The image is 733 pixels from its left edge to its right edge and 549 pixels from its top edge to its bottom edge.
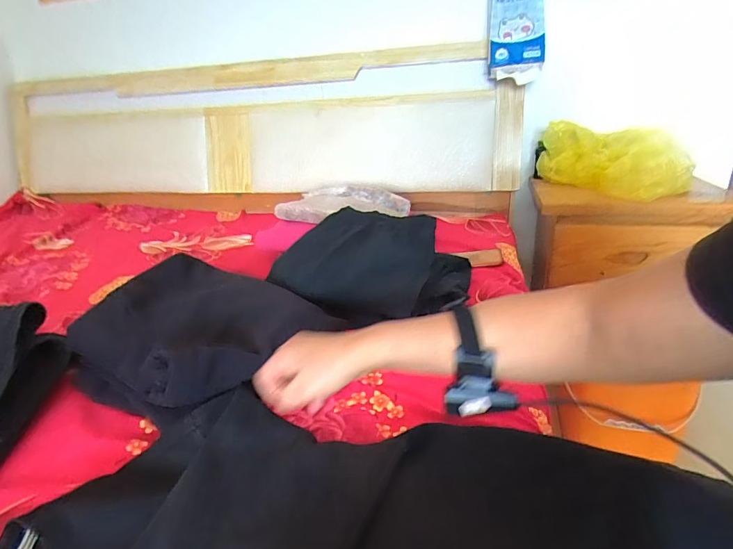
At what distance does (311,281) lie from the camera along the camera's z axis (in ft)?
2.454

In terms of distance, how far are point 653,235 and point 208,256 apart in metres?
1.048

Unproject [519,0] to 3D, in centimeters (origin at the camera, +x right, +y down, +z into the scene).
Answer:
(37.1, -66.4, 103.8)

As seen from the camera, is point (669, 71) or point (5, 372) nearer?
point (5, 372)

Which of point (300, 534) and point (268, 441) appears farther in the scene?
point (268, 441)

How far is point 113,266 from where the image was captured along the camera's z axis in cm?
111.4

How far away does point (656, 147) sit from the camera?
1009mm

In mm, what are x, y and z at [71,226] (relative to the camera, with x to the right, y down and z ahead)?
(-960, -155, 1400)

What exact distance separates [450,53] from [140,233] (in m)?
1.075

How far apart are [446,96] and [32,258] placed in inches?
47.77

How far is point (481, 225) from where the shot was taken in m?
1.166

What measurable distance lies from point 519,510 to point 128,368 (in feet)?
1.661

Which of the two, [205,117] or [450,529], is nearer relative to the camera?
[450,529]

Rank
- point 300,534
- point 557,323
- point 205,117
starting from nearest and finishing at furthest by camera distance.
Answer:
point 557,323 → point 300,534 → point 205,117

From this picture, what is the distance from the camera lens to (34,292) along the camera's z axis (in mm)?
973

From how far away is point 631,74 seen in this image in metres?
1.269

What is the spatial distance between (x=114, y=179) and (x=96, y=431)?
4.529ft

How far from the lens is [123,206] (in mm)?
1510

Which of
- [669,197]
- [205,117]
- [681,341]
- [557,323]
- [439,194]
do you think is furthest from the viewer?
[205,117]

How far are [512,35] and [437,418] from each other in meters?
0.913

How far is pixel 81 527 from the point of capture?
0.391 meters

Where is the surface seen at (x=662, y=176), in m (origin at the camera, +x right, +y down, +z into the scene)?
(0.648, -0.214, 0.941)

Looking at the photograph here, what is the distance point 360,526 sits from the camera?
39.4 cm
